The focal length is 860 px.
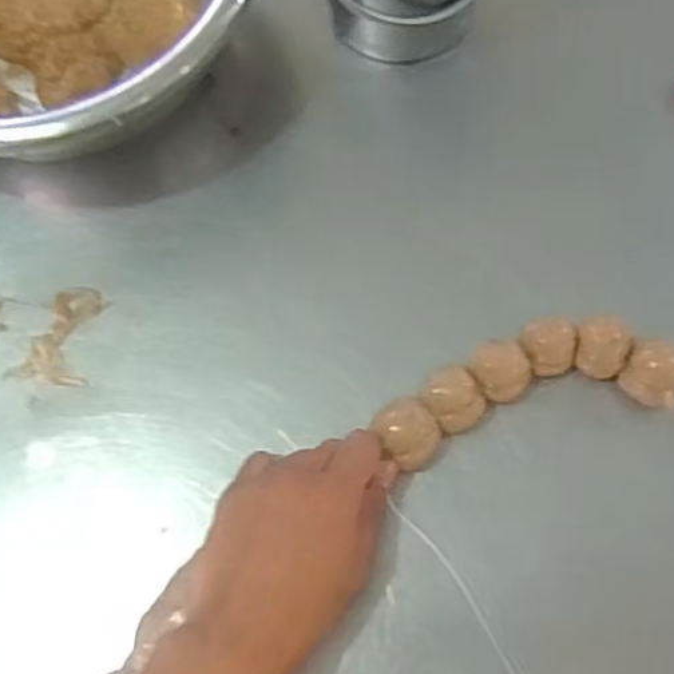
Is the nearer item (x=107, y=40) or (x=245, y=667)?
(x=245, y=667)

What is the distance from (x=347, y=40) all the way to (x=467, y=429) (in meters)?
0.301

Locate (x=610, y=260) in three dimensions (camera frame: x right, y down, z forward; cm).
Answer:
(18.8, -5.3, 57.4)

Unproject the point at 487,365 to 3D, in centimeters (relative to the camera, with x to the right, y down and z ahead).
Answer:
(8.8, 1.6, 49.4)

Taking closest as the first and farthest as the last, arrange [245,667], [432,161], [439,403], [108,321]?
[245,667] < [439,403] < [108,321] < [432,161]

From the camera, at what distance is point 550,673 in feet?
1.551

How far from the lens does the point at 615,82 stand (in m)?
0.590

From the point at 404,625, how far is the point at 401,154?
31.8 cm

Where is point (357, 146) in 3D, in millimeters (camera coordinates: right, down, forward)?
(16, -137, 610)

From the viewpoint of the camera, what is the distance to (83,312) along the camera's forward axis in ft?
1.831

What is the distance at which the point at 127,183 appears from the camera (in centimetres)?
60.7

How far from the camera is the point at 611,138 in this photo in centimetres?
58.8

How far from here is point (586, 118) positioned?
595 mm

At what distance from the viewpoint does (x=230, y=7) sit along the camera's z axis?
0.508 m

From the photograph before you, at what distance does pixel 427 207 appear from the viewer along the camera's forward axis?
0.603 meters

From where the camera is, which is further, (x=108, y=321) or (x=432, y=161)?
(x=432, y=161)

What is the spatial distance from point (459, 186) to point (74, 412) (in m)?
0.297

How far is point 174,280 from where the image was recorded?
568 mm

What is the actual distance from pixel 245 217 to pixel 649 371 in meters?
0.282

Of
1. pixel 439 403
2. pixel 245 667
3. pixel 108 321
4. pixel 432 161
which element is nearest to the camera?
pixel 245 667

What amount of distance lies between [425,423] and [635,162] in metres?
0.248

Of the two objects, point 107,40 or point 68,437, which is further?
point 107,40

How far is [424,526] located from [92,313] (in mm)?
246
